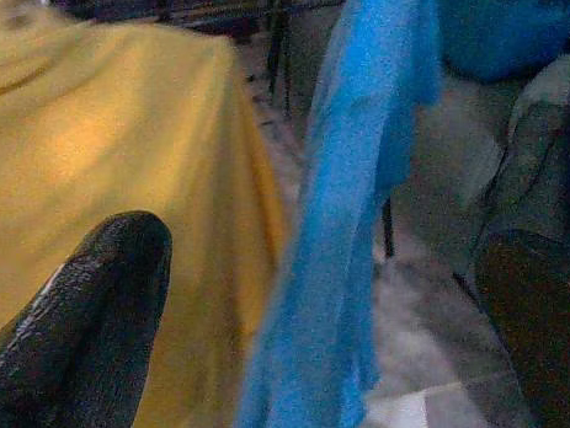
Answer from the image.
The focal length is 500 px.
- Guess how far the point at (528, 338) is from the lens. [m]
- The camera is 0.083 metres from the point at (528, 338).
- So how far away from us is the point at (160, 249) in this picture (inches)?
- Maybe 3.8 inches.
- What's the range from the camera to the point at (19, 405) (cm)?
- I'd say 5.8 centimetres.
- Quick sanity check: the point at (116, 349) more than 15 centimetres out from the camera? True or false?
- false
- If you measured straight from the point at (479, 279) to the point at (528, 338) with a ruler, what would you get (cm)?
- 2.0 centimetres
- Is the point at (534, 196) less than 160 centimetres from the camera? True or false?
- true
